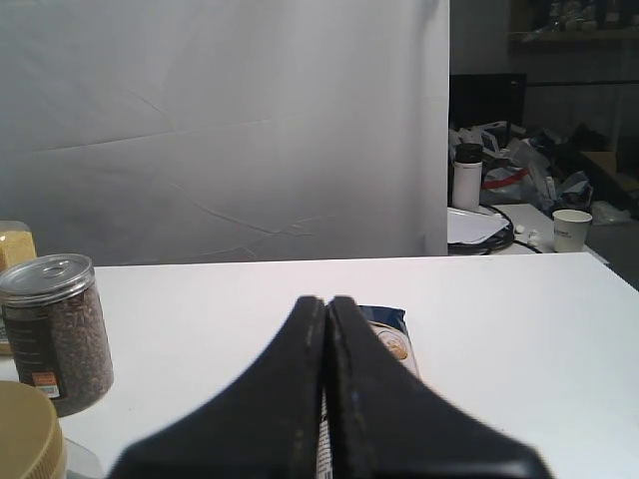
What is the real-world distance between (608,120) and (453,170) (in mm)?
2420

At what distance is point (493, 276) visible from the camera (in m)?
0.65

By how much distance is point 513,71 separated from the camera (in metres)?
3.13

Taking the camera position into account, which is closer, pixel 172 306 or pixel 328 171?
pixel 172 306

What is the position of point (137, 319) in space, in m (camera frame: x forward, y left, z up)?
(0.574, 0.210, -0.116)

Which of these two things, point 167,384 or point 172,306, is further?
point 172,306

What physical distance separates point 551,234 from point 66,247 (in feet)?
3.55

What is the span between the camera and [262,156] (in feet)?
2.98

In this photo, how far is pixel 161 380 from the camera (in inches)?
18.41

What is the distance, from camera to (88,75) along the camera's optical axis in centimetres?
85.3

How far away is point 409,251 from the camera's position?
967 millimetres

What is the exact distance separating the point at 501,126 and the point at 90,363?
3.25 meters

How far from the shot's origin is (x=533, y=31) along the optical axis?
304.7 centimetres

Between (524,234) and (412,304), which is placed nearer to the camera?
(412,304)

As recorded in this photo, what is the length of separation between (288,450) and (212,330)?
51.4 cm

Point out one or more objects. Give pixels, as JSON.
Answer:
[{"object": "pasta packet", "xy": [384, 339]}]

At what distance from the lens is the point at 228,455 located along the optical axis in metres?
0.05

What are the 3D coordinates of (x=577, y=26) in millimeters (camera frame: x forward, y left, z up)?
(3022, -1572, 1175)
